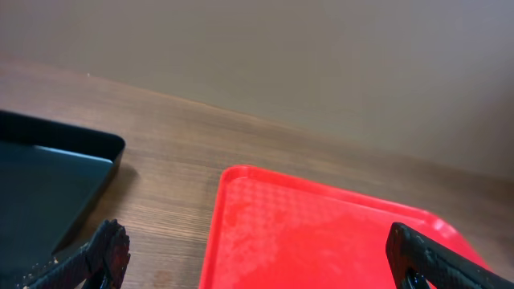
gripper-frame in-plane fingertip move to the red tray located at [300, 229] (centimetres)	right: 6 / down: 18
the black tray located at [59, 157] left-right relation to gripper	left
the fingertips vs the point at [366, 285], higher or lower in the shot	higher
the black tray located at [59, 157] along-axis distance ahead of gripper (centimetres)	21
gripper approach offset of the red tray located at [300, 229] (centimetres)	19
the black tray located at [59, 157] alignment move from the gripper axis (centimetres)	left: 25 / down: 8
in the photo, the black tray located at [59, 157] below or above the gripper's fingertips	above
